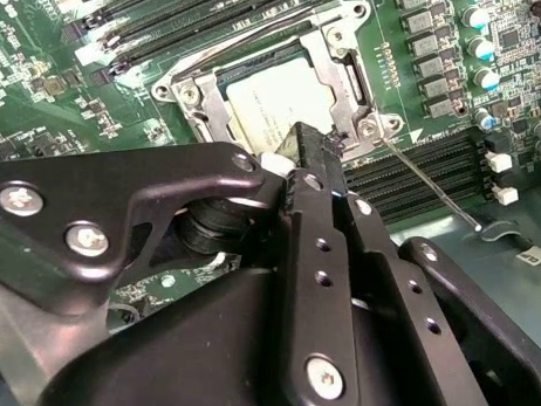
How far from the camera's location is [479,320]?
0.10 meters

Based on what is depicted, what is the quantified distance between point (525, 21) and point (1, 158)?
25.2cm

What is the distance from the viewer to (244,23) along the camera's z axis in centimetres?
19.2

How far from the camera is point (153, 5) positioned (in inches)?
7.38

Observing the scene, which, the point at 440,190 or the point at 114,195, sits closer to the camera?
the point at 114,195

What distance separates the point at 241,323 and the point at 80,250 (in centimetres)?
2.8

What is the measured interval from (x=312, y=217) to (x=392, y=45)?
0.12 meters

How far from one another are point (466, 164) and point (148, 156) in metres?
0.18

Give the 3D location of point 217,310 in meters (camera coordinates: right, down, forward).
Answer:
(-0.009, 0.018, 0.078)

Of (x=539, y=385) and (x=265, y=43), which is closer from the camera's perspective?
(x=539, y=385)

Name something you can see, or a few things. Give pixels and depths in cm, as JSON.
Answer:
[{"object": "loose locking lever", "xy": [432, 181], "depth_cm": 23.2}]

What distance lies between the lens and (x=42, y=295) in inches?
2.79

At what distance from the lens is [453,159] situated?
22.7 centimetres

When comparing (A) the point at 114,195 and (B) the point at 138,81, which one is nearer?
(A) the point at 114,195

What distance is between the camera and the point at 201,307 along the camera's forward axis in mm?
77

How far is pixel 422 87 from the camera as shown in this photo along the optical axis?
205 mm

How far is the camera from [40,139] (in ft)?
0.73

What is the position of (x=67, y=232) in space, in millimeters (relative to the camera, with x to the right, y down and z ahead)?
(-32, 5, 74)
